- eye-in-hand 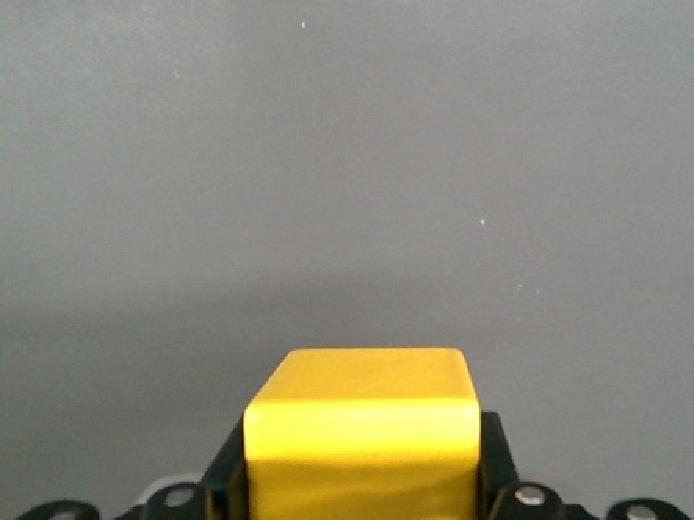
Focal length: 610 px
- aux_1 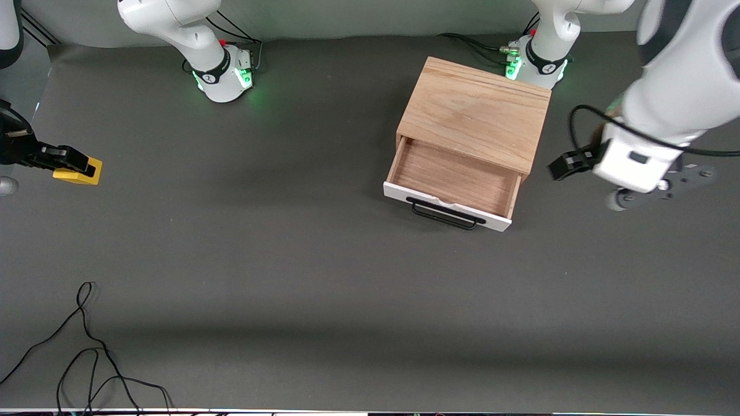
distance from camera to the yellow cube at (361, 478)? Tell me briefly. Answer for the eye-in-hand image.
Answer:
12.4 centimeters.
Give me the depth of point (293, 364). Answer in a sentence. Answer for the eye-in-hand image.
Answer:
The depth is 15.8 centimeters.
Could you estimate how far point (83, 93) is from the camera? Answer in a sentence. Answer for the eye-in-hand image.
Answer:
I'd say 55.3 centimeters.
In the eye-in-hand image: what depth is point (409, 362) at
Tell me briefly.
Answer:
Approximately 15.3 centimeters.
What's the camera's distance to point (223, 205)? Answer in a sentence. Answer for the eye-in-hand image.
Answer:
The camera is 56.7 centimeters from point (223, 205).
